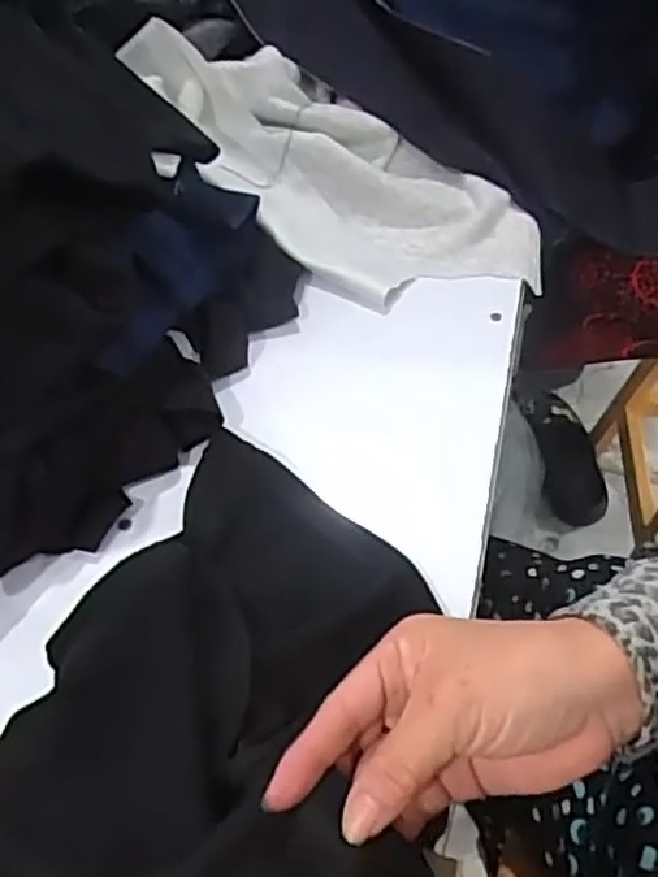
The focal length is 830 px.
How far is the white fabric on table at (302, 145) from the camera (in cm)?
64.7
